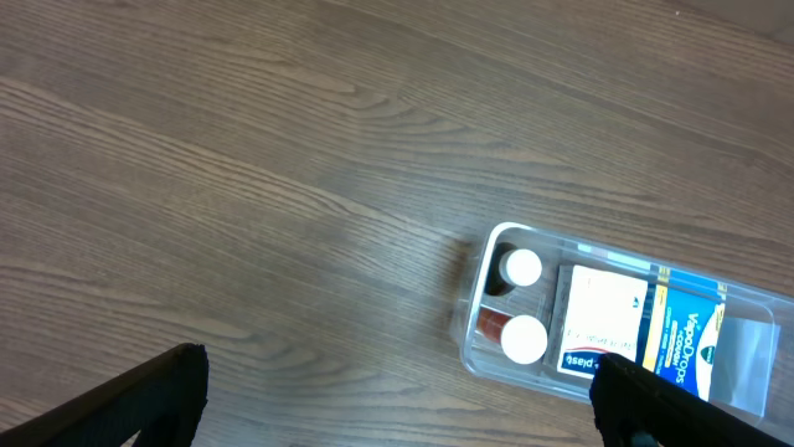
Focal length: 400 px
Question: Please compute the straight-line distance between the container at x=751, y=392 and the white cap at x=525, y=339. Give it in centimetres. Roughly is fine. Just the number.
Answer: 29

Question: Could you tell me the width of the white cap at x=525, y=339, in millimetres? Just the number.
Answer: 34

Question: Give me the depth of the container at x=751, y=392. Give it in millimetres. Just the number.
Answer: 393

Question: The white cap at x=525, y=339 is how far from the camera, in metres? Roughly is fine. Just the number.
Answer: 0.29

